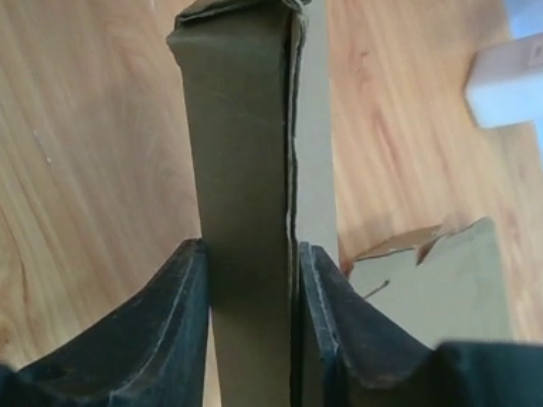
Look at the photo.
### Q: distance between the paper box near 250,107 and the surface at 53,375 in centimetres? Answer in JSON.
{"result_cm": 6.7}

### Which one is less deep in the scene, the surface at 348,146 or the paper box near 250,107? Answer in JSON.
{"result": "paper box near 250,107"}

### What is the depth value of the surface at 142,97 in centimetres? Answer in JSON.
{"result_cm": 25.5}

